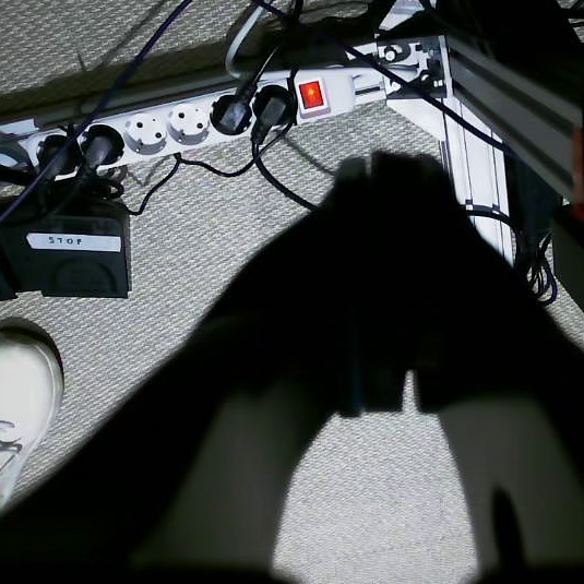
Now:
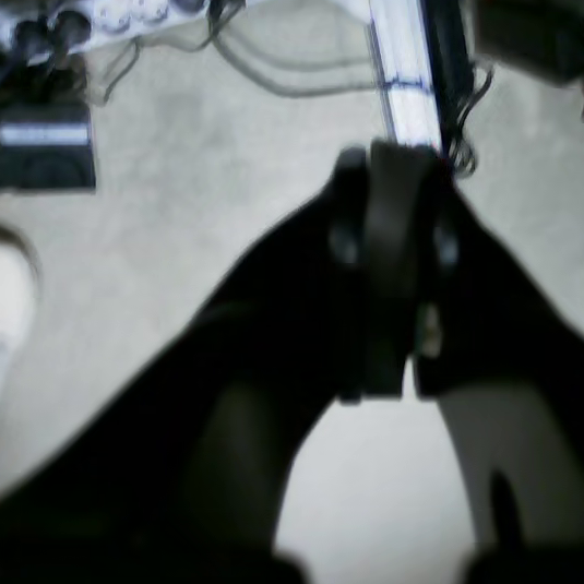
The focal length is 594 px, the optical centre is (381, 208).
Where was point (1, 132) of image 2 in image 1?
[32, 237]
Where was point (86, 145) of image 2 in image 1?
[119, 251]
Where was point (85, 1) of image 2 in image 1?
[121, 114]
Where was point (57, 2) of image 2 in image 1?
[92, 114]
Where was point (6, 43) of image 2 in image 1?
[33, 158]
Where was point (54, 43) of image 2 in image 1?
[81, 160]
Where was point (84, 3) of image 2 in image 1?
[119, 117]
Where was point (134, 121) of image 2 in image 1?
[173, 226]
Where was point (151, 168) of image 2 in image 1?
[188, 274]
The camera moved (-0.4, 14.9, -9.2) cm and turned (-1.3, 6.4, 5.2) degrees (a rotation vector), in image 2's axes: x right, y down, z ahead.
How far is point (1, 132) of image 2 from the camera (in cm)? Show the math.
Same point in image 1: (32, 237)
Lens distortion: small
With the camera's turn undone = (32, 237) rotated by (1.3, -6.4, -5.2) degrees = (-59, 262)
Parallax in y = 262 - 132 = 130 px
Pixels from centre = 262 - 208 = 54 px
Depth = (focal length × move down - pixels from centre × move ahead) / parallax = (594 × 14.9 - 54 × (-9.2)) / 130 = (8850.6 - (-496.8)) / 130 = 9347.4 / 130 = 71.9 cm
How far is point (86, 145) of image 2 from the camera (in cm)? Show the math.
Same point in image 1: (119, 251)
Lens distortion: small
With the camera's turn undone = (119, 251) rotated by (1.3, -6.4, -5.2) degrees = (41, 268)
Parallax in y = 268 - 145 = 123 px
Pixels from centre = 268 - 208 = 60 px
Depth = (focal length × move down - pixels from centre × move ahead) / parallax = (594 × 14.9 - 60 × (-9.2)) / 123 = (8850.6 - (-552)) / 123 = 9402.6 / 123 = 76.4 cm
